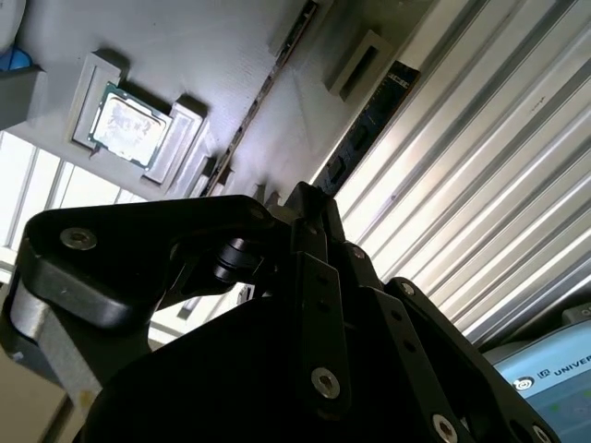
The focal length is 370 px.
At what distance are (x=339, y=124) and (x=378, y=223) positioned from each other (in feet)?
0.26

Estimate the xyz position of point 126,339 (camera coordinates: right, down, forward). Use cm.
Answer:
(-3.2, 2.3, 7.0)

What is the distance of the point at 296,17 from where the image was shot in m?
0.19

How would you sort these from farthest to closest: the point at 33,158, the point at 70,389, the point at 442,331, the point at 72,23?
the point at 33,158, the point at 72,23, the point at 442,331, the point at 70,389

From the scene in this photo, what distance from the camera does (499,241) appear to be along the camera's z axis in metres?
0.27

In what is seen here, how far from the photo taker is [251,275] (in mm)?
109

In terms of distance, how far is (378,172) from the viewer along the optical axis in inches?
9.41

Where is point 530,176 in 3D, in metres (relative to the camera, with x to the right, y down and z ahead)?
(0.158, -0.030, 0.243)

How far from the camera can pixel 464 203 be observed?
25.2 cm

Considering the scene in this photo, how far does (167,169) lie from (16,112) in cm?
8.2

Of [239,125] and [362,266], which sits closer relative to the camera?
[362,266]

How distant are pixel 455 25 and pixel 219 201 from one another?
0.571ft

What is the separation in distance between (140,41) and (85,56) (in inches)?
1.26

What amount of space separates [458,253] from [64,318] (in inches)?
10.43

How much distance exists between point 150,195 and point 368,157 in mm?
144

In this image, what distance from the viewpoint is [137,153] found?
21.0 centimetres

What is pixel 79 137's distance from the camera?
207 millimetres

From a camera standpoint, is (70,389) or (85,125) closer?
(70,389)

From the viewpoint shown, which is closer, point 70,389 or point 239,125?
point 70,389

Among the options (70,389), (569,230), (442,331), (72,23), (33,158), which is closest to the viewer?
(70,389)

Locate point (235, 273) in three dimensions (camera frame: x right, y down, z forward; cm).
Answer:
(-1.7, 1.5, 10.7)

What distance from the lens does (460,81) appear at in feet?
0.69

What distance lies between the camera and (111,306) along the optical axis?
0.07 m
